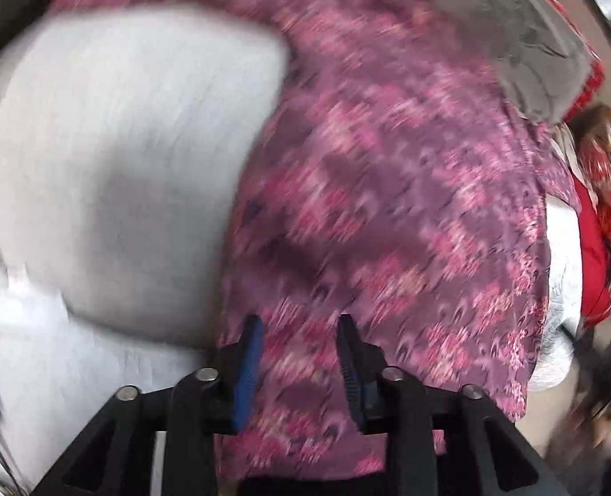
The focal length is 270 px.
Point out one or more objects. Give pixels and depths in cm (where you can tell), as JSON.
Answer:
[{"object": "white quilted bed cover", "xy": [104, 175], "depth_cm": 15.0}, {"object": "grey pillow", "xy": [530, 55]}, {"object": "purple floral garment", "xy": [393, 210], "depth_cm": 20.3}]

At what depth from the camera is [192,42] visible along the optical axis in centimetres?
17.2

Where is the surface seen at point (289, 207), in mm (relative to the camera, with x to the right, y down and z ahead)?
(-10, -27, 181)

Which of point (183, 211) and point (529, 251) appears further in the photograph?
point (529, 251)

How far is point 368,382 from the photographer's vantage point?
7.6 centimetres

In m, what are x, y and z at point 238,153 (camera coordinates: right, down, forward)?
(-0.046, -0.066, 0.177)

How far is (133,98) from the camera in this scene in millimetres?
155

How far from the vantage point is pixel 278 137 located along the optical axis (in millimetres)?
184

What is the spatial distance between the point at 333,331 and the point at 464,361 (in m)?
0.148

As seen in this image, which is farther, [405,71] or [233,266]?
[405,71]

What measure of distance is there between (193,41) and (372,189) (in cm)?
20.4

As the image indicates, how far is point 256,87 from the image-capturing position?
184mm

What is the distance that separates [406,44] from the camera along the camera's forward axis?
0.863 feet

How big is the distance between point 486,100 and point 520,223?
0.659ft

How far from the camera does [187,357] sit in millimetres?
181

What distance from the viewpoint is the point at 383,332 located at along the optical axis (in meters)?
0.194
